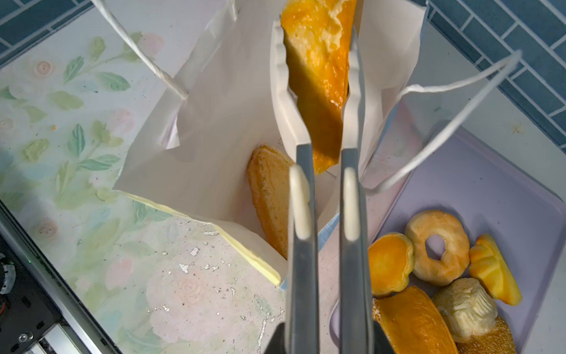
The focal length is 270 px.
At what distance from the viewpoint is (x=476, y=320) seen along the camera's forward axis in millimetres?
298

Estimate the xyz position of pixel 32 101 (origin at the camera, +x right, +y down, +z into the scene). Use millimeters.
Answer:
(-380, -109, 489)

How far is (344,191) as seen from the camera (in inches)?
3.39

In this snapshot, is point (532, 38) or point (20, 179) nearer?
point (532, 38)

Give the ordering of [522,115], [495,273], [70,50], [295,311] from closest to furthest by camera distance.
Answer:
[295,311]
[495,273]
[522,115]
[70,50]

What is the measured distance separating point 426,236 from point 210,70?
354 millimetres

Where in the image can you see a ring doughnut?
(436, 245)

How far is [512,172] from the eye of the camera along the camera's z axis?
39.9 cm

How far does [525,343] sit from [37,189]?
76.0 cm

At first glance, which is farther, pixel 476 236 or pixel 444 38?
pixel 444 38

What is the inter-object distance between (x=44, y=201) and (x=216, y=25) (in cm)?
41.6

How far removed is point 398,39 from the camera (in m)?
0.196

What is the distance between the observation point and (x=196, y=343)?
1.299ft

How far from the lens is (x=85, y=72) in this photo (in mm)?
495

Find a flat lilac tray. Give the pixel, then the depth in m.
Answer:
[495, 188], 0.402 m

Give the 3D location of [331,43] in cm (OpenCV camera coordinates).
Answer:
(2.5, -6.1, 13.1)

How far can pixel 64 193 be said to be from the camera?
1.487 ft

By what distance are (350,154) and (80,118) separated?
51.3cm

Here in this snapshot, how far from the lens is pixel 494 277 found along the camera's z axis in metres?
0.325
